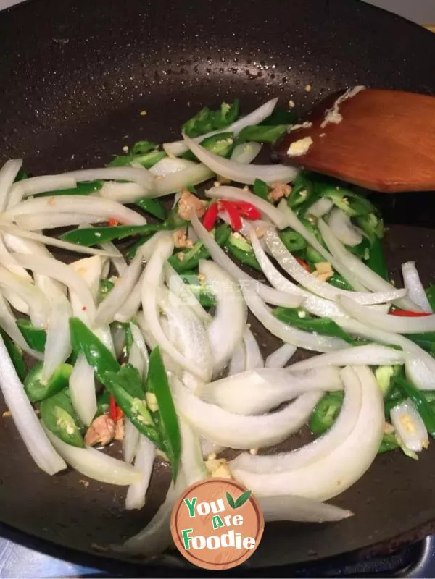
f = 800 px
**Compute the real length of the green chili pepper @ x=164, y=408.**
0.061m

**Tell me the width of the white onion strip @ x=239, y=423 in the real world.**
0.015m

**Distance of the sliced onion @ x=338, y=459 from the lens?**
0.370m

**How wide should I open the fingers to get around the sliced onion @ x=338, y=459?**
0.018m

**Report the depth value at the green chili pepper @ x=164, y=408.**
0.372m

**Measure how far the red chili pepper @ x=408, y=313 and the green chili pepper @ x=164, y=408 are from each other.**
0.135m

